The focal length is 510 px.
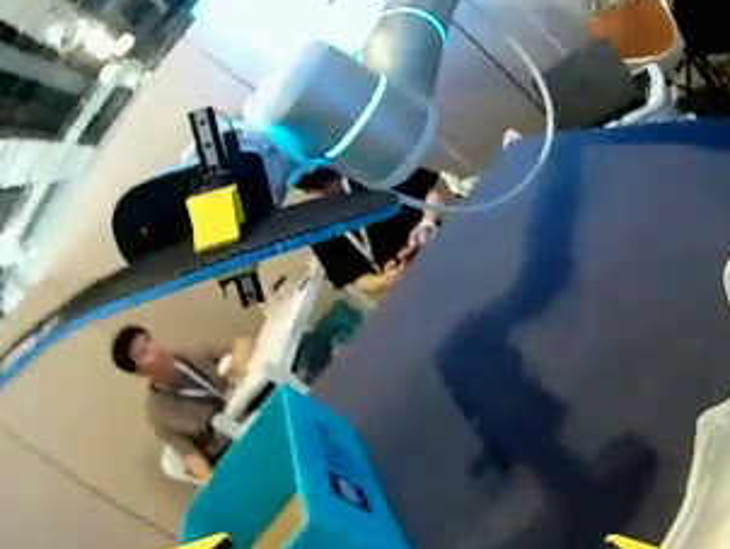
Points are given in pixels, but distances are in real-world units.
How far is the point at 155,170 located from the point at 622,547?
2.516 metres

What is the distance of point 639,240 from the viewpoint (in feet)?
1.692

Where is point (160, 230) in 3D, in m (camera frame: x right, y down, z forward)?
(-0.138, -0.032, 0.326)

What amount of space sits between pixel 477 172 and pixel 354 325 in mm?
860

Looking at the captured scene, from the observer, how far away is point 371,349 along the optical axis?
3.119 feet

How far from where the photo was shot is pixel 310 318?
2.103 metres

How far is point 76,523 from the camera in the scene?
178.0cm

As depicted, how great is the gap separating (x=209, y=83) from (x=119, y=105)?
13.297 feet

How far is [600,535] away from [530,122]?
213.7cm

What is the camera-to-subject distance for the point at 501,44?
2.078 m

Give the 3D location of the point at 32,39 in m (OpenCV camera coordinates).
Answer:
(-3.711, -2.730, 4.367)

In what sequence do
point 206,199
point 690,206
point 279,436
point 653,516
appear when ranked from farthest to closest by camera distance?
1. point 279,436
2. point 690,206
3. point 653,516
4. point 206,199

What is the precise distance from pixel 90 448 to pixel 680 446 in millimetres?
2497

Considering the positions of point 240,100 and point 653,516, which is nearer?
point 653,516

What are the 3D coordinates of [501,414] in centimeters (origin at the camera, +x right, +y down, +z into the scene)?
(14.7, 15.0, 52.2)

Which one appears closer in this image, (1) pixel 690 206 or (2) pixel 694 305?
(2) pixel 694 305

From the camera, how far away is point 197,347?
2.248 metres

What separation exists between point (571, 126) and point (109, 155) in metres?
2.043

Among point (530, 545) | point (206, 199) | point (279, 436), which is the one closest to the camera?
point (206, 199)

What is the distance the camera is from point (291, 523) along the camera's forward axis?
0.724 metres

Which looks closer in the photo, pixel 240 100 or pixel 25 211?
pixel 240 100

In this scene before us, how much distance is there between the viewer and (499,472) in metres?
0.461

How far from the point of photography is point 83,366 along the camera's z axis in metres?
2.335
